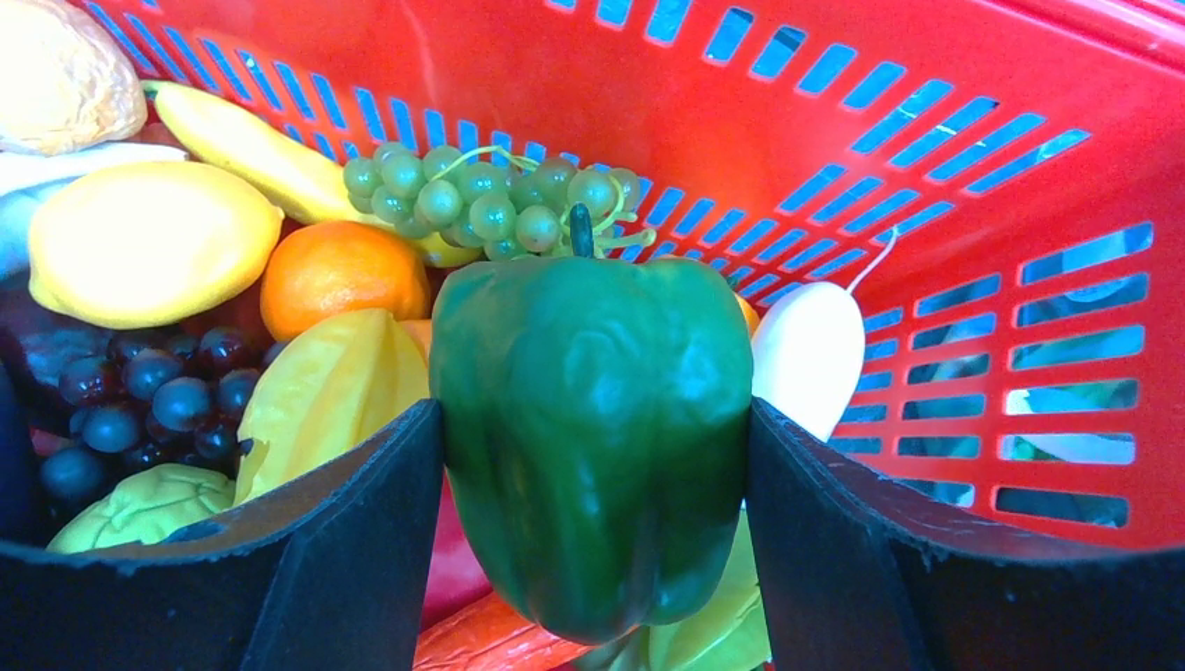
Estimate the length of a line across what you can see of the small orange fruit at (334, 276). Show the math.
Physical span ≈ 6.8 cm
Endpoints: (261, 288), (421, 262)
Apparent span = √((421 - 261)² + (288 - 262)²) = 162 px
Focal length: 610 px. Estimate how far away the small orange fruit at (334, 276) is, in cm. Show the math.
Depth = focal length · physical span / apparent span = 610 · 6.8 / 162 = 25.6 cm
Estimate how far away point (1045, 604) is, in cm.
4.7
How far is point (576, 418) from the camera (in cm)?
11.2
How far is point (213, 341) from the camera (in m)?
0.24
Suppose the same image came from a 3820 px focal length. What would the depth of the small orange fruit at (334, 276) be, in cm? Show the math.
Depth = focal length · physical span / apparent span = 3820 · 6.8 / 162 = 160.3 cm
